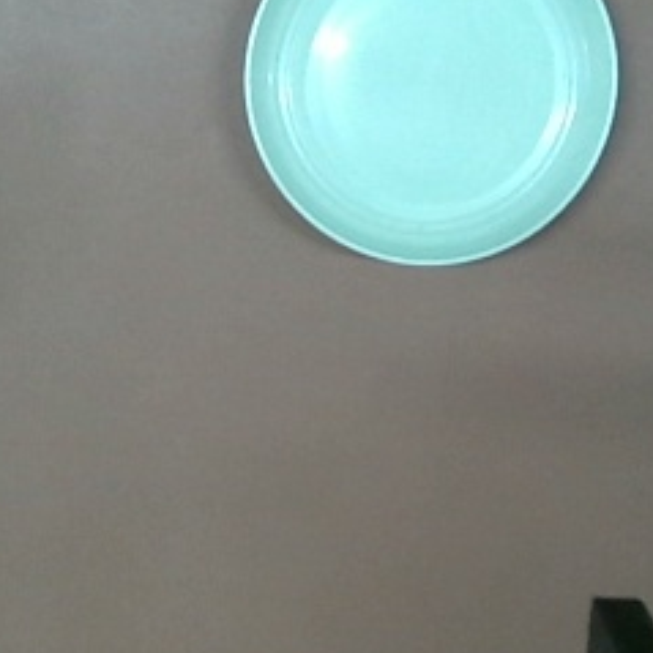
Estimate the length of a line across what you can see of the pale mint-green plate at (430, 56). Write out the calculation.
Real size ≈ 19.7 cm
Opposite edges: (247, 77), (616, 77)
Size in the image = 616 − 247 = 369 px
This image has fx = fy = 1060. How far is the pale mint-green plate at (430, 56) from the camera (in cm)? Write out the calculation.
Depth = focal length × real size / size in the image = 1060 × 19.7 / 369 = 56.6 cm
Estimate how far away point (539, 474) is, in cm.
62.5
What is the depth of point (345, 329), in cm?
61.3
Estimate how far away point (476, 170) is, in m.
0.59
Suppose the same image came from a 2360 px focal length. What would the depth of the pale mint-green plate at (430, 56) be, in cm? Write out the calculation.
Depth = focal length × real size / size in the image = 2360 × 19.7 / 369 = 126.0 cm
